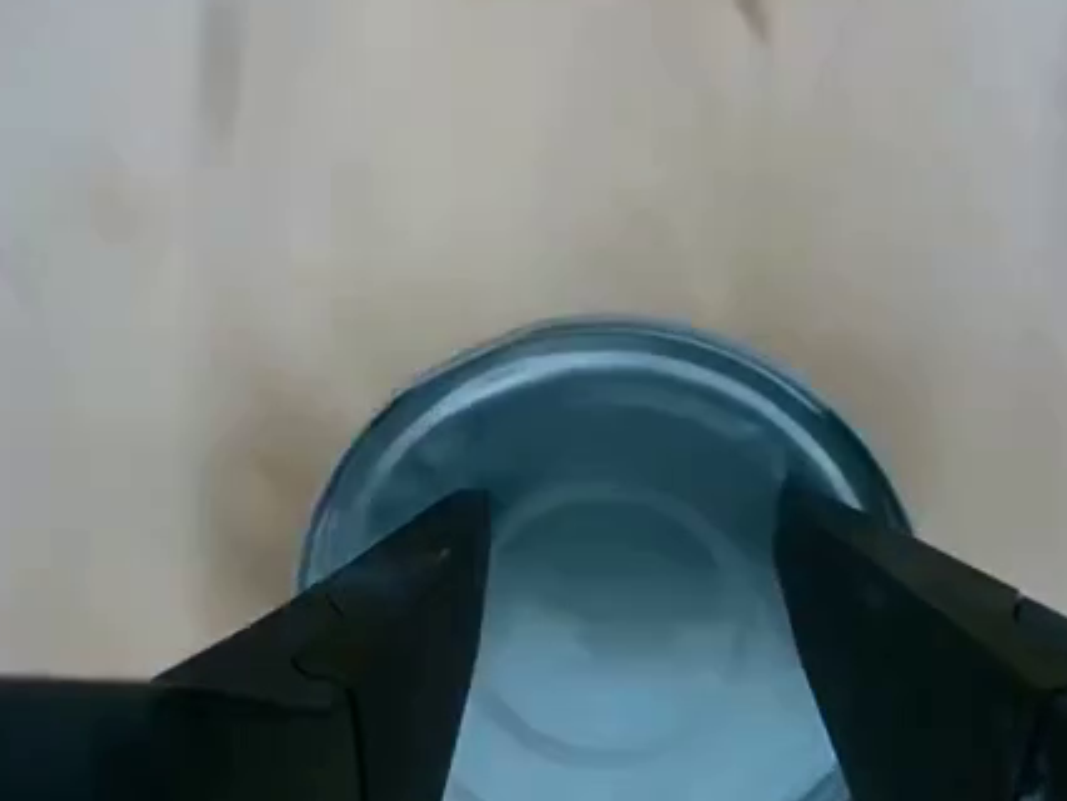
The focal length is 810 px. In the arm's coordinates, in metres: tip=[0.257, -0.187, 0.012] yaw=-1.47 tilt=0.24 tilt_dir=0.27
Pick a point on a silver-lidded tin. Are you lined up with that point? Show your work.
Silver-lidded tin: at (592, 416)
Going straight down, the gripper lands at: (610, 514)
Offset right in the picture: about -0.003 m
Offset up in the picture: about 0.014 m
Picture right, in the arm's axes = (cos(yaw), sin(yaw)) = (cos(-1.47), sin(-1.47)) = (0.101, -0.995)
Picture up, in the arm's axes = (-sin(yaw), cos(yaw)) = (0.995, 0.101)
Move = offset right * picture right + offset up * picture up = -0.003 * (0.101, -0.995) + 0.014 * (0.995, 0.101) = (0.014, 0.004) m
Target = tip + move = (0.257, -0.187) + (0.014, 0.004) = (0.271, -0.183) m
Length of the move = sqrt(0.014^2 + 0.004^2) = 0.015 m
Lined up (within 0.02 m)? 0.015 < 0.02, so yes
